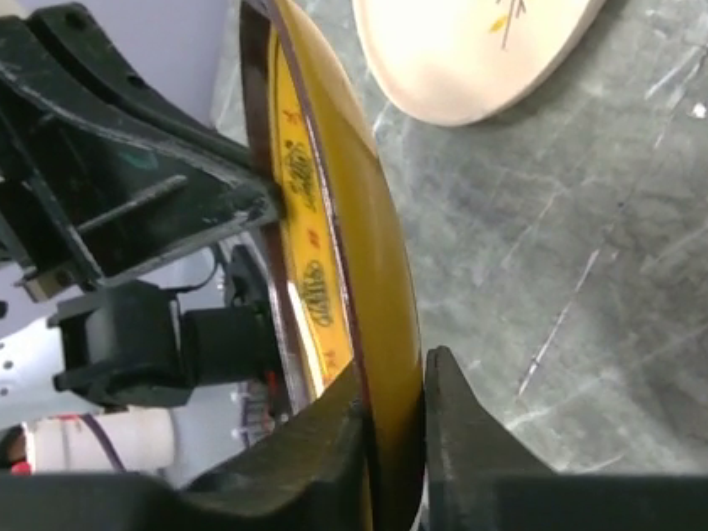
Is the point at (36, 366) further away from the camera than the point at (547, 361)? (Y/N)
Y

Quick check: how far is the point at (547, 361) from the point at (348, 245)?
7.9 inches

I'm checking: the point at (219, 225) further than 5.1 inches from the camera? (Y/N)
Y

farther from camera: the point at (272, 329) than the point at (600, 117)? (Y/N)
Y

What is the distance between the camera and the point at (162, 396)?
19.2 inches

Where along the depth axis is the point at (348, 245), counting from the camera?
4.1 inches

